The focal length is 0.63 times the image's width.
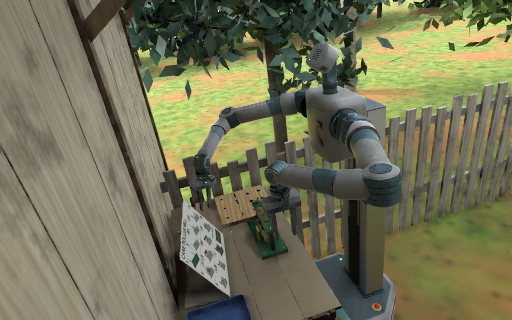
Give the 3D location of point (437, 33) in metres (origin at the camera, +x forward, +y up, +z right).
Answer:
(10.489, 4.069, 5.838)

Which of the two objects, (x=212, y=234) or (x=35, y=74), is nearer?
(x=35, y=74)

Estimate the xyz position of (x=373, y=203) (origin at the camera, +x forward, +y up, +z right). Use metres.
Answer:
(0.862, -0.115, 0.311)

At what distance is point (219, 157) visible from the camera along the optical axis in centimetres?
449.0

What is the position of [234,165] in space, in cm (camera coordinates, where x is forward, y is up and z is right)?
(206.0, -3.5, -13.6)

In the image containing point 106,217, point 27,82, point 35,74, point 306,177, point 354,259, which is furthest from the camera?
point 354,259

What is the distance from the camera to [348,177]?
0.884m

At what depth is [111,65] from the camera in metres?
1.369

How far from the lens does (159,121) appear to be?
6295 millimetres

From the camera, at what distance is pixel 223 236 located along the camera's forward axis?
1731mm

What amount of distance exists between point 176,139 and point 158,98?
3045 mm

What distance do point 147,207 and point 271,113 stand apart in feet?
2.646

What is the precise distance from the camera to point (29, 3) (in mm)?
641

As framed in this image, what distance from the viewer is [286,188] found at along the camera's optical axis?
3.592ft

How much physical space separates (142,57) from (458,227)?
15518 mm

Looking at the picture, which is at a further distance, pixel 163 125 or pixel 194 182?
pixel 163 125

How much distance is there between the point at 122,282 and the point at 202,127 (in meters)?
4.989

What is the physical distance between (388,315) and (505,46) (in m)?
8.712

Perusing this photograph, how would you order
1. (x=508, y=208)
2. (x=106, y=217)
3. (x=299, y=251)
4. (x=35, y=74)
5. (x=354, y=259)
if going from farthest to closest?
(x=508, y=208) → (x=354, y=259) → (x=299, y=251) → (x=106, y=217) → (x=35, y=74)

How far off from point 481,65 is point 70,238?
8114mm

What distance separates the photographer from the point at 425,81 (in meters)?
6.233

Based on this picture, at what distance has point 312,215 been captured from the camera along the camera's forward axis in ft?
7.888

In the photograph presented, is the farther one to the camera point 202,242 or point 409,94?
point 409,94
